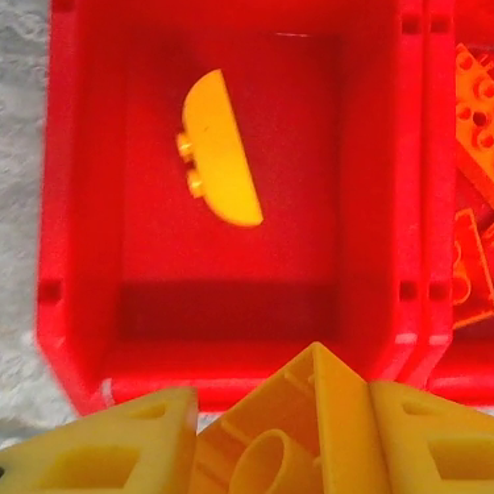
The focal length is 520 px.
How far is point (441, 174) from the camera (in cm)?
16.8
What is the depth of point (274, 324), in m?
0.238
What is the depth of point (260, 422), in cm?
8.8
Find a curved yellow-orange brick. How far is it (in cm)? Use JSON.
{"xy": [218, 146], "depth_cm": 20.5}
